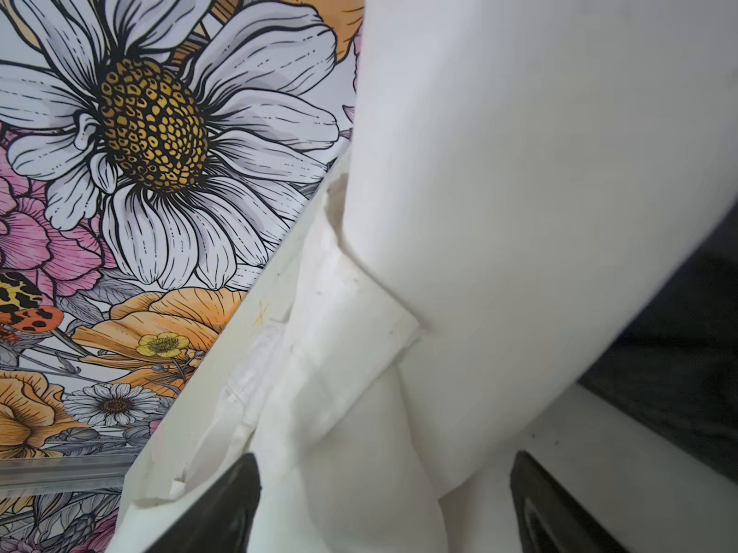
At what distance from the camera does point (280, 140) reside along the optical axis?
1.025ft

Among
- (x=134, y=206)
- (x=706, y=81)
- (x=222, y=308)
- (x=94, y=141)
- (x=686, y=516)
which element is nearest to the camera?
(x=706, y=81)

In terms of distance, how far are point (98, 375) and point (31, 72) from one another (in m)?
0.376

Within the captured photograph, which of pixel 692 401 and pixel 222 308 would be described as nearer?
pixel 692 401

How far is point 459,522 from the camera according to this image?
12.0 centimetres

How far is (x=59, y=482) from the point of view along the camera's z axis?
556 millimetres

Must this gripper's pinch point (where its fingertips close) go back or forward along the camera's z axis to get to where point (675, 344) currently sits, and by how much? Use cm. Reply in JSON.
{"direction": "back", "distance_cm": 2.5}

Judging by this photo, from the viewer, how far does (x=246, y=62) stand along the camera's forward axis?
26.6cm

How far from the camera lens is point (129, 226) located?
0.328 m

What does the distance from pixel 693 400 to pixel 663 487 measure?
0.037 m

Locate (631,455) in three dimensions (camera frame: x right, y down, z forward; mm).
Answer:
(80, 51, 88)

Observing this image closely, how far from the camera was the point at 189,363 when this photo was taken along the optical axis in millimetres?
495

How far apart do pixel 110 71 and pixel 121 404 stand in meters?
0.476

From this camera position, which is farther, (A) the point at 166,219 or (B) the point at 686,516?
(A) the point at 166,219

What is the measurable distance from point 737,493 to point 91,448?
2.677 ft

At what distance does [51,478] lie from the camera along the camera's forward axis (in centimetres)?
54.8

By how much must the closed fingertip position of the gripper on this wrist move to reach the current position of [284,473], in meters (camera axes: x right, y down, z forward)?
(-0.032, 0.008, 0.012)

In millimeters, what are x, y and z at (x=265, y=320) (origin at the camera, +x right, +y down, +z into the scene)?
(-103, 42, 315)

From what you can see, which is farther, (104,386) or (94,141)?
(104,386)

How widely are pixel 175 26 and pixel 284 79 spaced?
7.8cm

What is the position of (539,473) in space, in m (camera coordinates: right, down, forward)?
(0.044, 0.047, 0.075)

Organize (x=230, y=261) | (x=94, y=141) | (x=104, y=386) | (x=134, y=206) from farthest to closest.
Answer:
(x=104, y=386) > (x=230, y=261) > (x=134, y=206) > (x=94, y=141)

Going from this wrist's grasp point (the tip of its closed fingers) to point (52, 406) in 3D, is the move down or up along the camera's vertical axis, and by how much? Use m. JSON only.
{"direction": "down", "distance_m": 0.125}

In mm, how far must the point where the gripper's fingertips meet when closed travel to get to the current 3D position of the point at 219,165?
307

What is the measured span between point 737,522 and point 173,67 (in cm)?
37.0

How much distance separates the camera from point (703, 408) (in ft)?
0.206

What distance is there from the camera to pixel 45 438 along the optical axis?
519 mm
